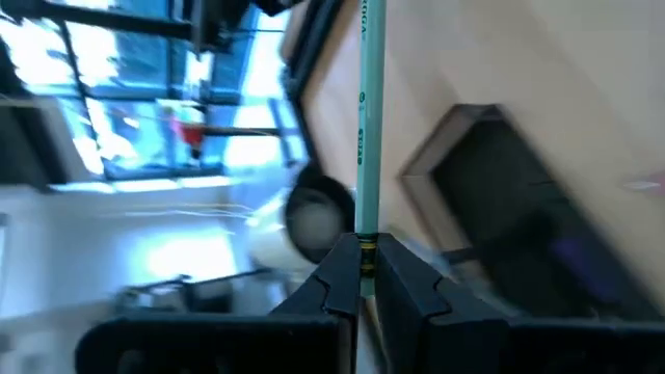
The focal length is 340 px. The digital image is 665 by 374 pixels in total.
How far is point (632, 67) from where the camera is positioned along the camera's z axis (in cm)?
21.8

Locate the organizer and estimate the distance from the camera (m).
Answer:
[499,209], 0.308 m

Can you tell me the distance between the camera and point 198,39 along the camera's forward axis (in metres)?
0.938

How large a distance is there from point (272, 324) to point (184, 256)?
4.638m

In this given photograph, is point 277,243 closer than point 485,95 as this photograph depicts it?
No

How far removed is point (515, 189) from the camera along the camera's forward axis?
293mm

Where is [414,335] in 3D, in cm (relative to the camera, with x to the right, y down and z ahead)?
(1.5, 2.8, 6.4)

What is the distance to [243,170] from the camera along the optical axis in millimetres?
4383

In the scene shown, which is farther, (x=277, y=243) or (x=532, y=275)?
(x=277, y=243)

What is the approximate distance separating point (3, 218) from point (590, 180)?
4.961 meters

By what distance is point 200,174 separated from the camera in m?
4.896

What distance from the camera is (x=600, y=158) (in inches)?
9.39

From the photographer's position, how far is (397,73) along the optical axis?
1.364 ft

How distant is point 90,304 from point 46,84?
2.299 meters

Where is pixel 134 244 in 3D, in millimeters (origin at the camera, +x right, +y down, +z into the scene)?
(-2417, 650, 4018)

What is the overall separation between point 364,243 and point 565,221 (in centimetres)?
23.4

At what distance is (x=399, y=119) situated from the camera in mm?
420

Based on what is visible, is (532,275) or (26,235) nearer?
(532,275)
